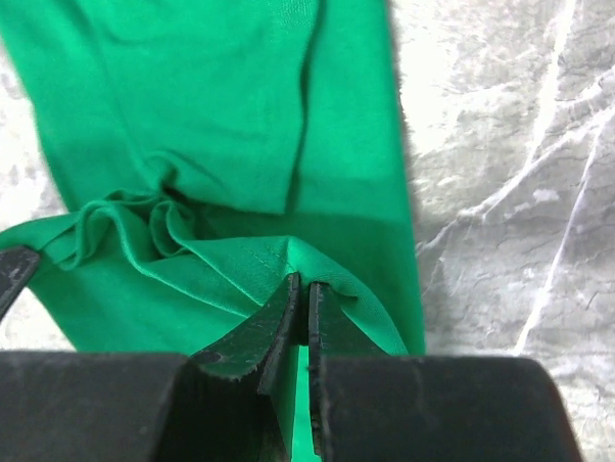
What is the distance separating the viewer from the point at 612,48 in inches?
5.35

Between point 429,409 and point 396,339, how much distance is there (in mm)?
145

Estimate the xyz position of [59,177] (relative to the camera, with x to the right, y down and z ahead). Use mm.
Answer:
(-157, -34, 259)

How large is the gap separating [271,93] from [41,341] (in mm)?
323

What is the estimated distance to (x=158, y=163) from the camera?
215mm

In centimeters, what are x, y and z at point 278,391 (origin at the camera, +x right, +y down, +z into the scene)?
(-0.5, 2.9, 7.1)

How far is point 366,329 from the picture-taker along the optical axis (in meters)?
0.166

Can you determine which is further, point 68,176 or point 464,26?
point 68,176

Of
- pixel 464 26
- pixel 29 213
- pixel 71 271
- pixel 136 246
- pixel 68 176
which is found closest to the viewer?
pixel 464 26

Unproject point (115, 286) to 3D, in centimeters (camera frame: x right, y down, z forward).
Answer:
(-10.7, 3.1, 22.6)

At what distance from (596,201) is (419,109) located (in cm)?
7.8

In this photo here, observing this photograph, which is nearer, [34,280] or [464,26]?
[464,26]

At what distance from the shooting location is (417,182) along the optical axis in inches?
7.02

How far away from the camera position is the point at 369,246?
0.620 ft

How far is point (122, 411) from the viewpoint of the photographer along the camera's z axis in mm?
31

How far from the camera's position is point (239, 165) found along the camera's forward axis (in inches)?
7.89

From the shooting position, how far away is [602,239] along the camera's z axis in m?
0.153

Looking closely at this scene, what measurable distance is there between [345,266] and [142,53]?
0.494 feet

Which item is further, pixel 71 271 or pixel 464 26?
pixel 71 271

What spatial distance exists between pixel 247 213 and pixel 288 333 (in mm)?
124

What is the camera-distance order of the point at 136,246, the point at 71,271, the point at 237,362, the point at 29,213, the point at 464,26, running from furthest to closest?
the point at 29,213 → the point at 71,271 → the point at 136,246 → the point at 464,26 → the point at 237,362

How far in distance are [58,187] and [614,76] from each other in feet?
0.977

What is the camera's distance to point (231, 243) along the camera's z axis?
0.571ft
